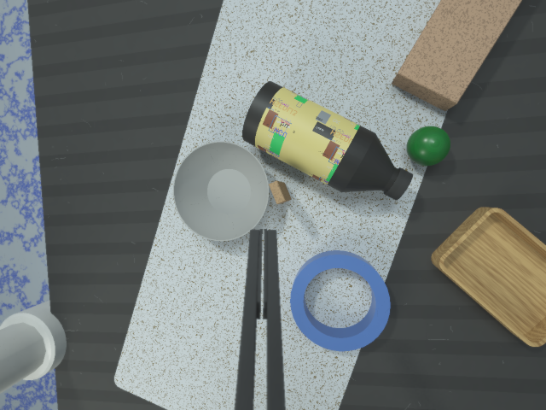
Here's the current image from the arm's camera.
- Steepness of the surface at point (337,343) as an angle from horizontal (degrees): 0 deg
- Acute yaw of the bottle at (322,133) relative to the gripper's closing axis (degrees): 27 deg
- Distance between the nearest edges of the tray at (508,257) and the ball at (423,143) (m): 0.066 m
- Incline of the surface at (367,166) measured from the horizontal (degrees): 32 deg
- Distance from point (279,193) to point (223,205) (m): 0.102 m
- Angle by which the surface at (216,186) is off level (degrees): 0 deg
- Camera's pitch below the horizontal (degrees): 81 deg
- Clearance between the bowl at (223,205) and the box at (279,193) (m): 0.005 m
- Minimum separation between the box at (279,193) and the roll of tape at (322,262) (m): 0.070 m
